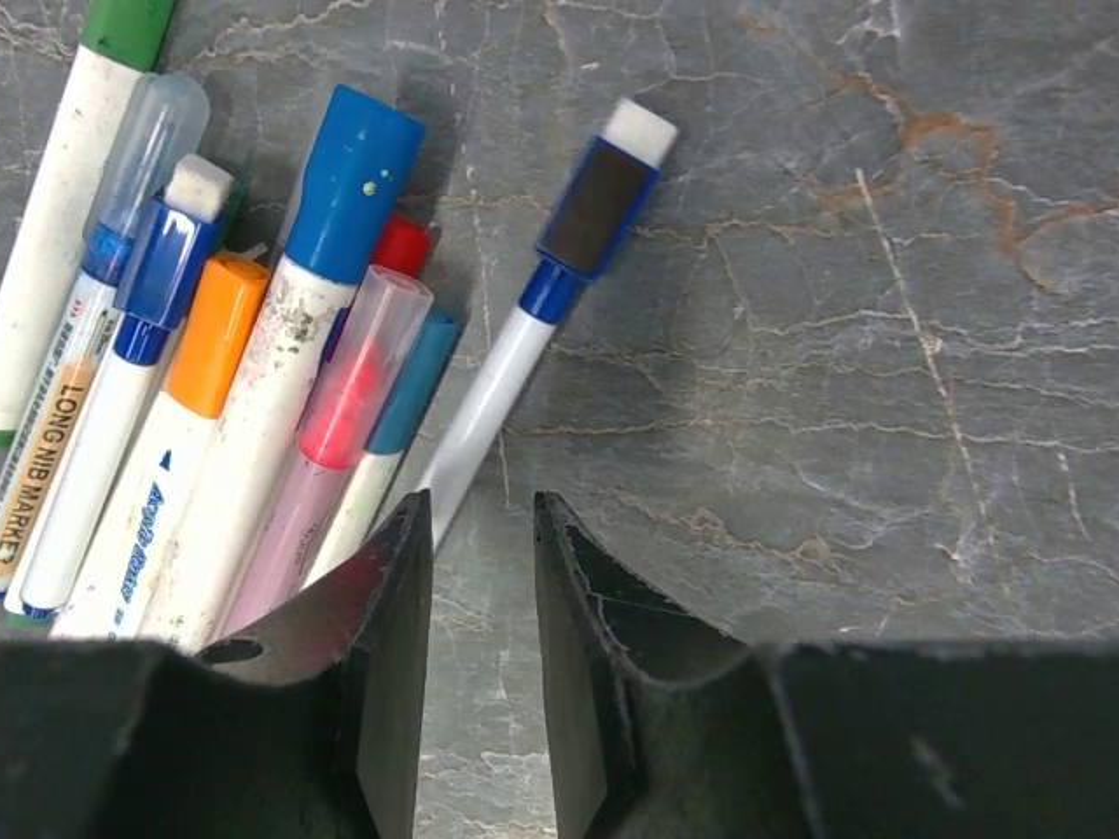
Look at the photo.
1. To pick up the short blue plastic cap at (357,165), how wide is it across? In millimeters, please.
About 16 millimeters.
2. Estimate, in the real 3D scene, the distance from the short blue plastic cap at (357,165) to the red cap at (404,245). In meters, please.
About 0.021 meters.
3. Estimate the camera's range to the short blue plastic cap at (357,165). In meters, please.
About 0.126 meters.
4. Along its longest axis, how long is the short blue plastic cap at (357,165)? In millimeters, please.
About 30 millimeters.
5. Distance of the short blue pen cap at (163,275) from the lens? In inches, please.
About 5.4 inches.
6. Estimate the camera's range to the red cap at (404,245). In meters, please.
About 0.144 meters.
